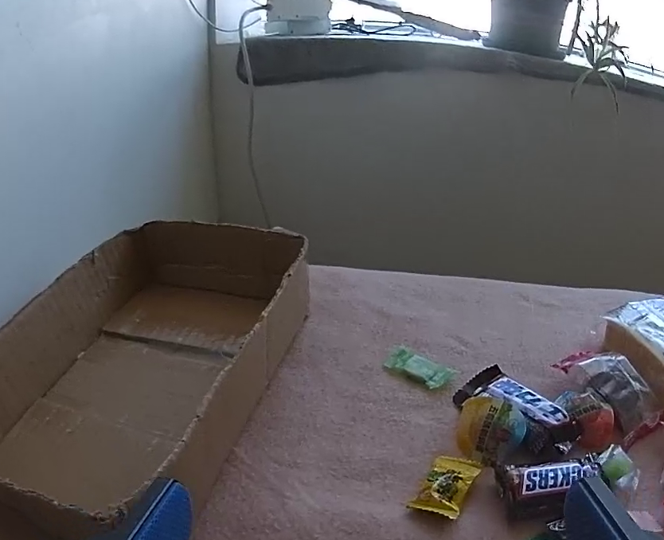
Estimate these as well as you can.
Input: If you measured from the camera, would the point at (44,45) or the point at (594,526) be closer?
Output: The point at (594,526)
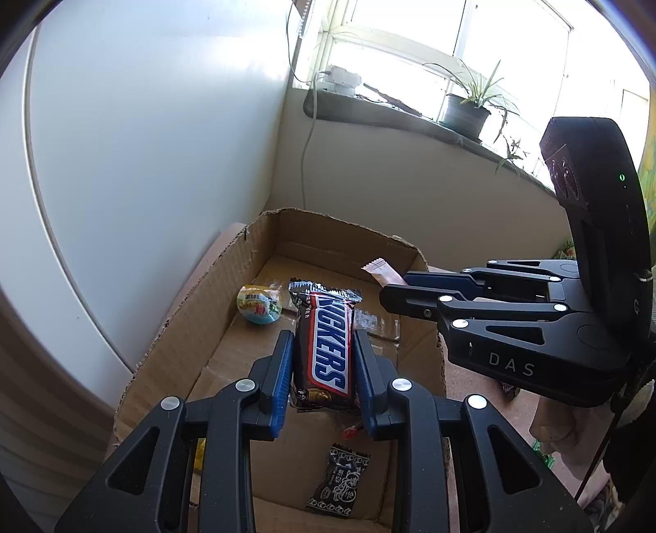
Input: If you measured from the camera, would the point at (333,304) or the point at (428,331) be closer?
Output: The point at (333,304)
